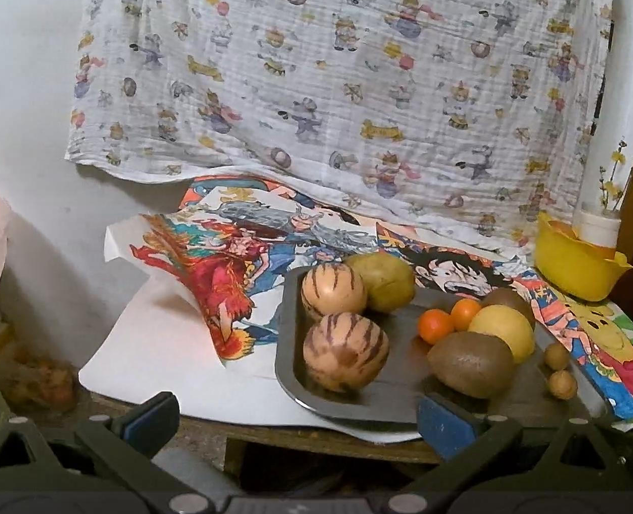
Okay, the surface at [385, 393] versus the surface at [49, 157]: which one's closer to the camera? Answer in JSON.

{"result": "surface at [385, 393]"}

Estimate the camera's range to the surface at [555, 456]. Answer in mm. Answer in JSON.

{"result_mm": 63}

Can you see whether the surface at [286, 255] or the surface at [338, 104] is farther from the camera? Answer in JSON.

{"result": "surface at [338, 104]"}

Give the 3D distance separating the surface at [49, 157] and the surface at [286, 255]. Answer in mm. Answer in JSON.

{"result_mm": 603}

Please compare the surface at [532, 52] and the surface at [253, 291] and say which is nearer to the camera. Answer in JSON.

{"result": "surface at [253, 291]"}

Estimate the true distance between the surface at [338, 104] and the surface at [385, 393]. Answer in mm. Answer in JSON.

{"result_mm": 473}

